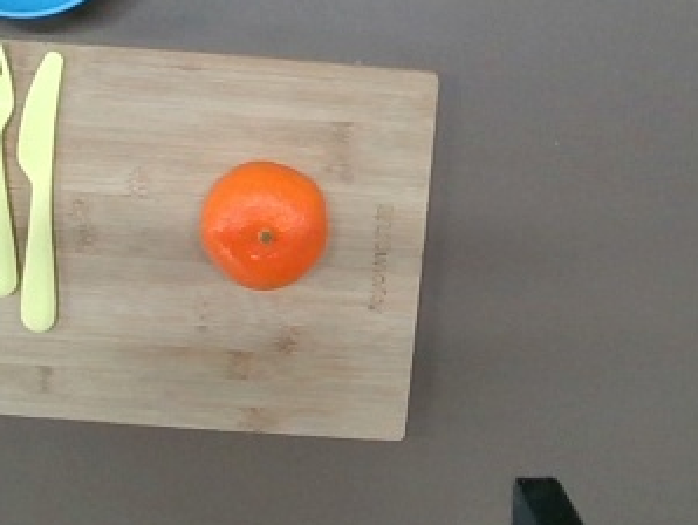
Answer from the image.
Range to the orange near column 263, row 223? 505 mm.
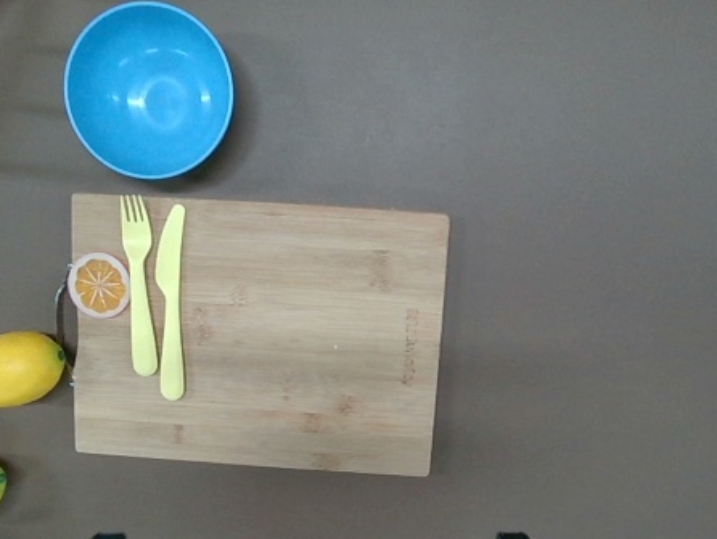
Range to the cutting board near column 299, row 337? 548 mm.
